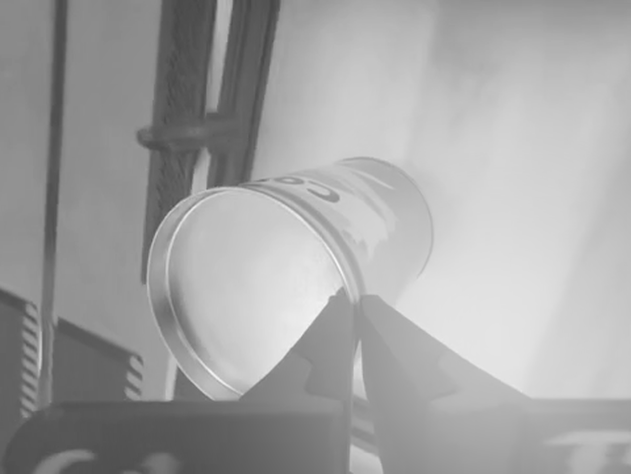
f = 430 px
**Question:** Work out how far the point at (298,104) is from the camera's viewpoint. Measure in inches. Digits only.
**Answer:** 9.9

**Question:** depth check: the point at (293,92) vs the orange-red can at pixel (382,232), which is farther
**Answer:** point at (293,92)

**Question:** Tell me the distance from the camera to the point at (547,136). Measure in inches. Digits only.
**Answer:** 7.9

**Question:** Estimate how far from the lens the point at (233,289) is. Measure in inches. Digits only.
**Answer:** 5.1

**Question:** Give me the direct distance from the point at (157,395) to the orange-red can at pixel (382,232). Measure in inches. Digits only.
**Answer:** 9.3

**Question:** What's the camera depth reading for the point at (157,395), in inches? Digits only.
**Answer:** 11.9

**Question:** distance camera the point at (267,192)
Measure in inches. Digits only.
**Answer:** 4.6

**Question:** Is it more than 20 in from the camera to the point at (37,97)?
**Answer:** yes

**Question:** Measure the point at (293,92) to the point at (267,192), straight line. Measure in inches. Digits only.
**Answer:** 6.1

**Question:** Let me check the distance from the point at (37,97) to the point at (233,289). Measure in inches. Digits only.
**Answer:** 52.0

